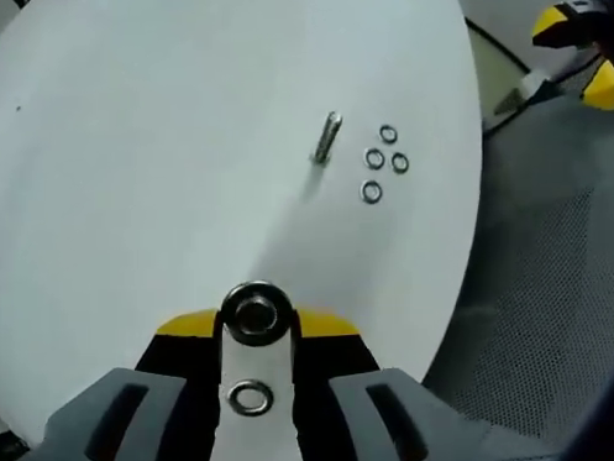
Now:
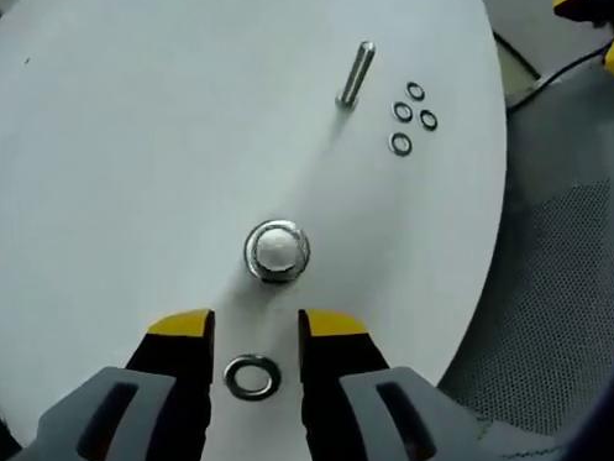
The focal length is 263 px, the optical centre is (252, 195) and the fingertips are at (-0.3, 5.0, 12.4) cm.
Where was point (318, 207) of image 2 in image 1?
[296, 253]
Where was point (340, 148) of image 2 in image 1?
[314, 204]
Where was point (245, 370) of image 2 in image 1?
[245, 393]
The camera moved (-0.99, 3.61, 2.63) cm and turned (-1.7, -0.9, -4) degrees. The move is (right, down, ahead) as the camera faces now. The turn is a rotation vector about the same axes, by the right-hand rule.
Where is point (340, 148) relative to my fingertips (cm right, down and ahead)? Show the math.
Match in image 1: (314, 204)
Lens distortion: small
Corrected for the turn = (314, 204) rotated by (1.7, 0.9, 4) degrees = (318, 201)
Disparity in y = 201 − 148 = 53 px
Pixels from centre = 201 − 195 = 6 px
Depth = (focal length × move down − pixels from centre × move ahead) / disparity = (263 × 3.61 − 6 × 2.63) / 53 = (949.43 − 15.78) / 53 = 933.65 / 53 = 17.6 cm
Right of the camera ≈ 6.2 cm
Down from the camera ≈ -3.3 cm
From the fingertips = (right, down, depth) − fingertips = (6.2, -3.3, 17.6) − (-0.3, 5.0, 12.4) = (6.5, -8.3, 5.2) cm
Between the fingers? no
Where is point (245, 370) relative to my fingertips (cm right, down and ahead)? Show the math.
Match in image 1: (245, 393)
Lens distortion: too large to triangulate
Estimated depth ≈ 14.2 cm
Right of the camera ≈ -0.5 cm
Down from the camera ≈ 11.3 cm
From the fingertips = (right, down, depth) − fingertips = (-0.5, 11.3, 14.2) − (-0.3, 5.0, 12.4) = (-0.2, 6.3, 1.8) cm
Between the fingers? no
